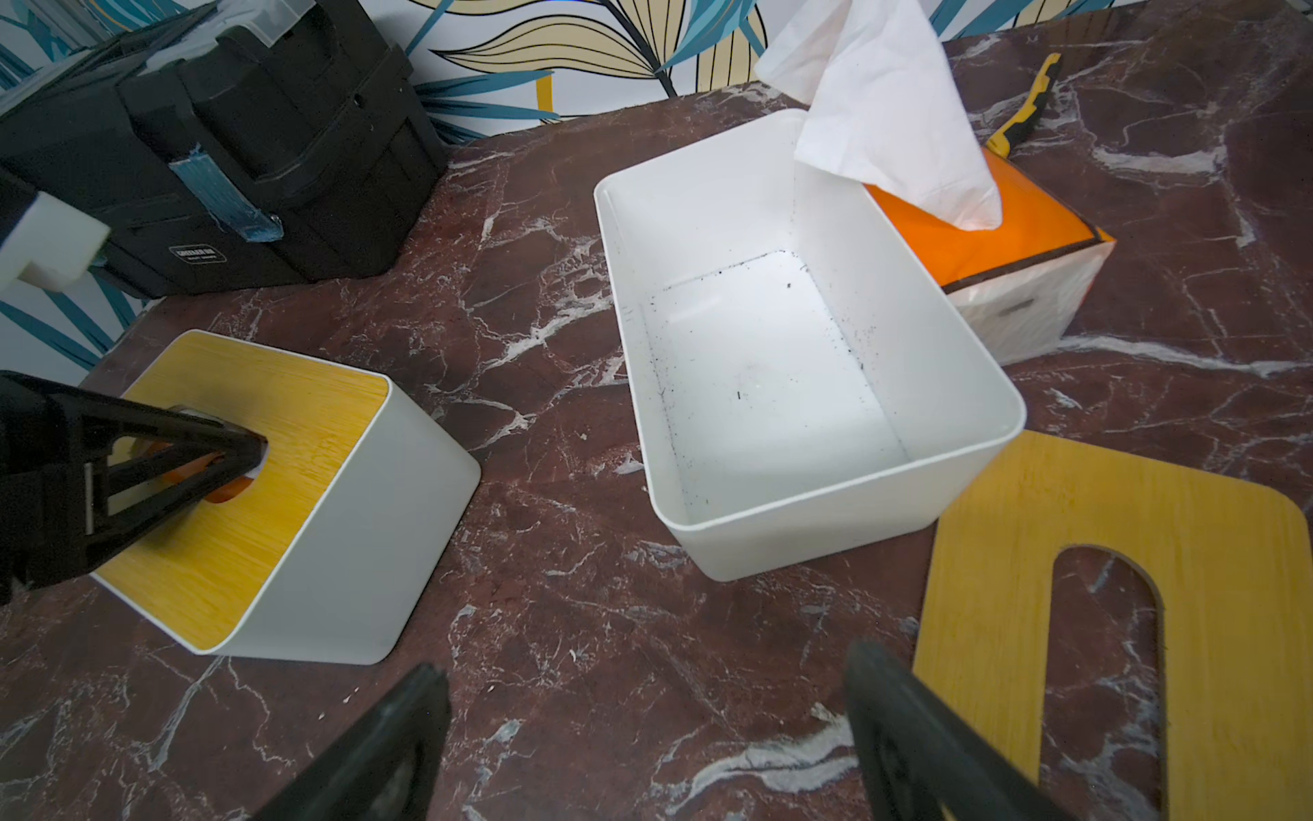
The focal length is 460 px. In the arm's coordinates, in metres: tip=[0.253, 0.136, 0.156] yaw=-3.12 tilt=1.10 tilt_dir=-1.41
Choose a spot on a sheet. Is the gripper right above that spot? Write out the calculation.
Sheet: at (894, 114)
Going straight down, the gripper lands at: (727, 715)
Error right in the picture: about 0.103 m
Error up in the picture: about 0.192 m
Picture right, in the arm's axes = (cos(yaw), sin(yaw)) = (cos(-3.12), sin(-3.12)) = (-1.000, -0.022)
Picture up, in the arm's axes = (-sin(yaw), cos(yaw)) = (0.022, -1.000)
Move = error right * picture right + error up * picture up = 0.103 * (-1.000, -0.022) + 0.192 * (0.022, -1.000) = (-0.099, -0.194) m
New position = tip + move = (0.253, 0.136) + (-0.099, -0.194) = (0.154, -0.058) m
Distance to move = sqrt((-0.099)^2 + (-0.194)^2) = 0.218 m
Lined up (within 0.02 m)? 0.218 >= 0.02, so no
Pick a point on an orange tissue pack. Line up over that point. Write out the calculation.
Orange tissue pack: at (996, 234)
Going straight down, the gripper lands at: (727, 715)
Error right in the picture: about 0.145 m
Error up in the picture: about 0.163 m
Picture right, in the arm's axes = (cos(yaw), sin(yaw)) = (cos(-3.12), sin(-3.12)) = (-1.000, -0.022)
Picture up, in the arm's axes = (-sin(yaw), cos(yaw)) = (0.022, -1.000)
Move = error right * picture right + error up * picture up = 0.145 * (-1.000, -0.022) + 0.163 * (0.022, -1.000) = (-0.141, -0.166) m
New position = tip + move = (0.253, 0.136) + (-0.141, -0.166) = (0.112, -0.030) m
Distance to move = sqrt((-0.141)^2 + (-0.166)^2) = 0.218 m
Lined up already (within 0.02 m)? 0.218 >= 0.02, so no
